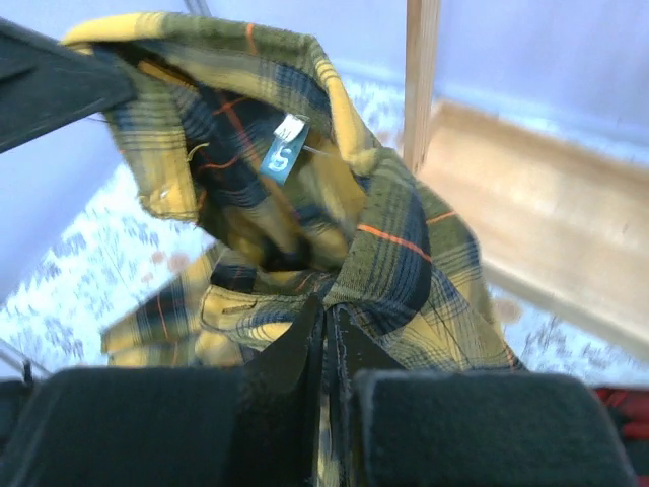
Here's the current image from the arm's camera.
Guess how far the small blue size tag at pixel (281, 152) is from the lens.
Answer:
around 20cm
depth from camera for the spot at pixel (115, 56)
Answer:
around 17cm
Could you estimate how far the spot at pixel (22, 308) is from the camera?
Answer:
around 65cm
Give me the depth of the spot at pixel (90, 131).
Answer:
around 74cm
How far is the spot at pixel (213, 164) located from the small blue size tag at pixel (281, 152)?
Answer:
around 4cm
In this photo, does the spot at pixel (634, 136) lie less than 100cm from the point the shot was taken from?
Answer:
yes
